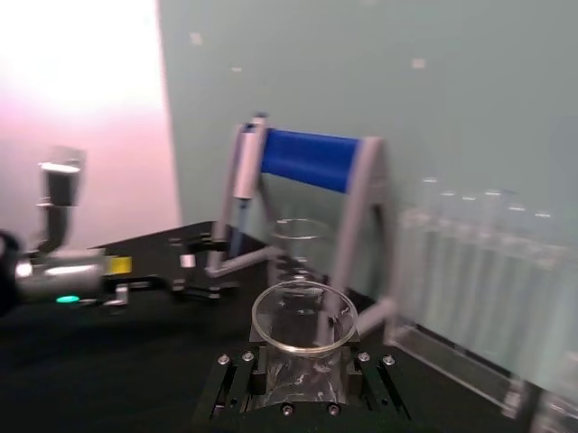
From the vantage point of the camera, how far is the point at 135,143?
3.329 feet

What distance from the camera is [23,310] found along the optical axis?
0.549 m

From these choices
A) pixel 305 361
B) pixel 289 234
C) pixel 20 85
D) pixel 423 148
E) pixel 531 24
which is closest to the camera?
pixel 305 361

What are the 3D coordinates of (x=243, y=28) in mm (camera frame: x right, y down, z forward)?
(-86, -373, 699)

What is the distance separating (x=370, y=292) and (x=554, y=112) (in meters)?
0.355

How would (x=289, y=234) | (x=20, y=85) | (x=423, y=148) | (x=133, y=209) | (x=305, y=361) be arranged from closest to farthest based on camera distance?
(x=305, y=361), (x=423, y=148), (x=289, y=234), (x=20, y=85), (x=133, y=209)

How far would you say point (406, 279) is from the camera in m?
0.457

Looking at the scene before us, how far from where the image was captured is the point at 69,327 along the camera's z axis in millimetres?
509

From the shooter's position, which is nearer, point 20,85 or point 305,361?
point 305,361

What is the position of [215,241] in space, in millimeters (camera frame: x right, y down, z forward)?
(-95, 33, 476)

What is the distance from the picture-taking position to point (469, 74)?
1.309 ft

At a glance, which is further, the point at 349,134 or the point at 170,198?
the point at 170,198

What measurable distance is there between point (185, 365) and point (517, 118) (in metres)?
0.472

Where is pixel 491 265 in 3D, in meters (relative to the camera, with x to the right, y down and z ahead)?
(0.237, 0.057, 0.408)

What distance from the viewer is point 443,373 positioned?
42.5 centimetres

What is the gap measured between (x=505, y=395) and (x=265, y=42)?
64.9 cm

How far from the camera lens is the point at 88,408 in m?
0.378

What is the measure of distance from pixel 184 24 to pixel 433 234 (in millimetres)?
790

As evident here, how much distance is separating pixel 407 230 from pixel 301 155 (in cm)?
18.0

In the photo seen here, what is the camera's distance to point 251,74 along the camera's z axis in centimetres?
71.0

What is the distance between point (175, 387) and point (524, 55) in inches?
20.27

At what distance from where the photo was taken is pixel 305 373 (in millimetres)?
142

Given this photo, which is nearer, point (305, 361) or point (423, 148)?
point (305, 361)
